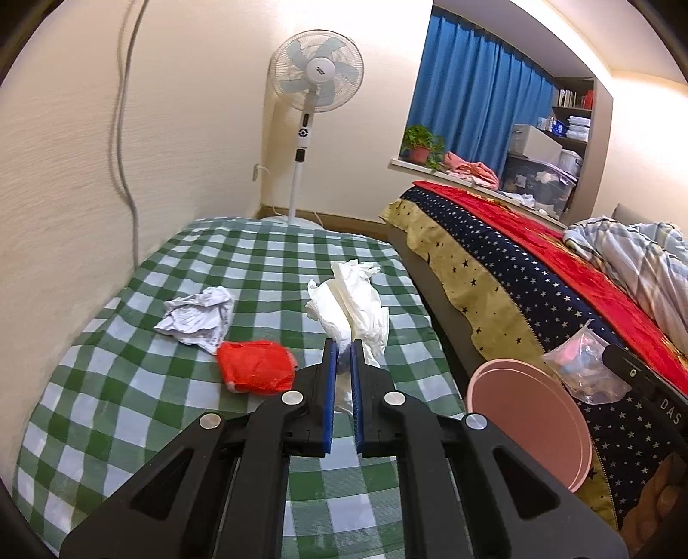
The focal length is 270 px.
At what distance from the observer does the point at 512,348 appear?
44.3 centimetres

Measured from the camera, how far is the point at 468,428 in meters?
0.061

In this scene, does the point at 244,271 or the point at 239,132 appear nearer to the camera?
the point at 244,271

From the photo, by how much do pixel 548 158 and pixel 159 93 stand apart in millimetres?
2809

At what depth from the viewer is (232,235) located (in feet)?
1.650

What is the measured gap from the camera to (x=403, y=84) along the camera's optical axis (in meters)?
1.233

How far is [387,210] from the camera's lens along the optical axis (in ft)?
4.070

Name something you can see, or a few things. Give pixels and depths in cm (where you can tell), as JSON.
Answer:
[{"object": "crumpled printed paper", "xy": [198, 318], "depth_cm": 26.7}, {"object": "green checked table", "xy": [129, 409]}, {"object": "red wrapper", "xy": [256, 366], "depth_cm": 22.6}, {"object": "standing fan", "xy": [316, 71], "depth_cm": 88.4}, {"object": "pink bin", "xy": [529, 413], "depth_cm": 33.8}]

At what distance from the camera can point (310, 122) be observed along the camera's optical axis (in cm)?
113.9

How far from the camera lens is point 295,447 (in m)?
0.064

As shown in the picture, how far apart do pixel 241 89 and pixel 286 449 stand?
92.9cm

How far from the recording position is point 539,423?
31.5cm

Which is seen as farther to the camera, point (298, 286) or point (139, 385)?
point (298, 286)

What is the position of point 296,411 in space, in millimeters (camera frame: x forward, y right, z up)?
(73, -15, -40)

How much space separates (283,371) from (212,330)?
0.104 meters

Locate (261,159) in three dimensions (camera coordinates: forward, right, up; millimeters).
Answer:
(1267, -444, 650)

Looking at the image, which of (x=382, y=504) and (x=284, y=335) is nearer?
(x=382, y=504)

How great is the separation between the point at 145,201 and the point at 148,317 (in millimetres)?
210
